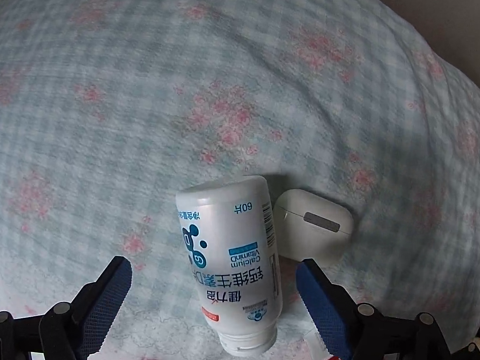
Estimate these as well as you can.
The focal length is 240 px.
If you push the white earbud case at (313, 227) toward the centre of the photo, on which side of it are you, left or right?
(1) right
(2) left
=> (1) right
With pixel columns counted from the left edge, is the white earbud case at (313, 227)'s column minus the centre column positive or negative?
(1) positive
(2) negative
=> (1) positive
